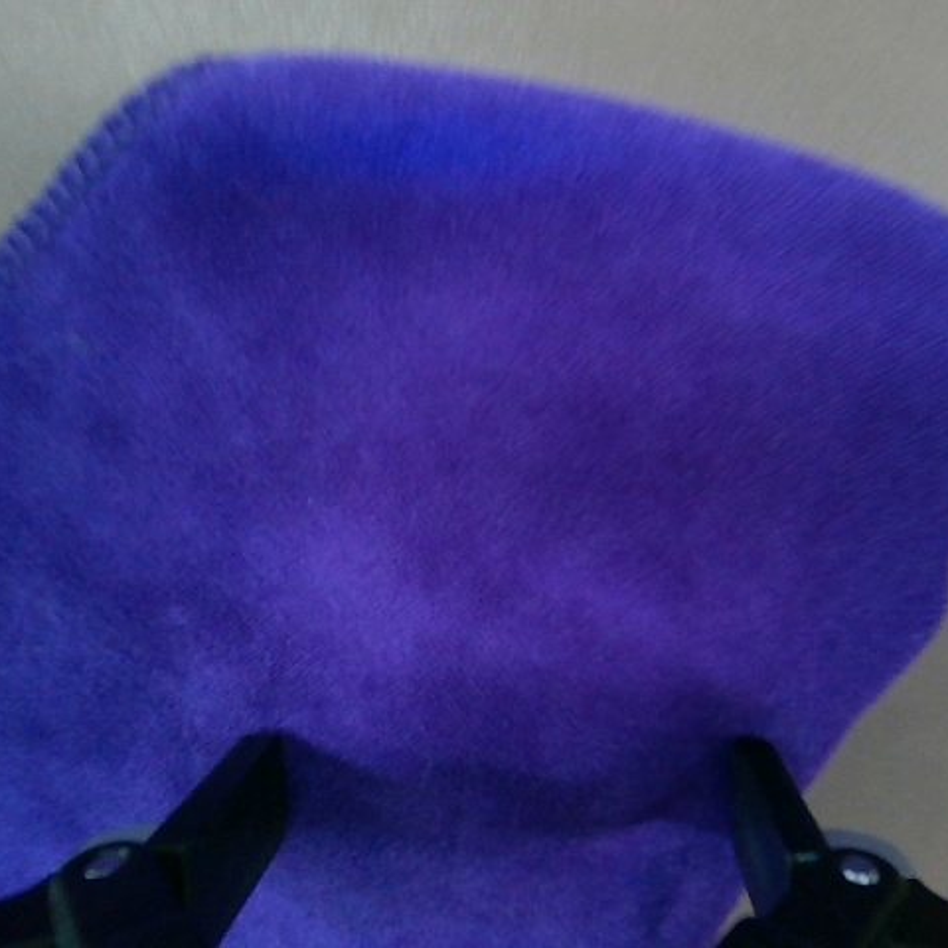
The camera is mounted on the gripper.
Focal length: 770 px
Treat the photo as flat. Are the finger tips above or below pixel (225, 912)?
Above.
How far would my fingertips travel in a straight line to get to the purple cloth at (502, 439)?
0.074 m.
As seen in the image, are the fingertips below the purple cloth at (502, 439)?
Yes.
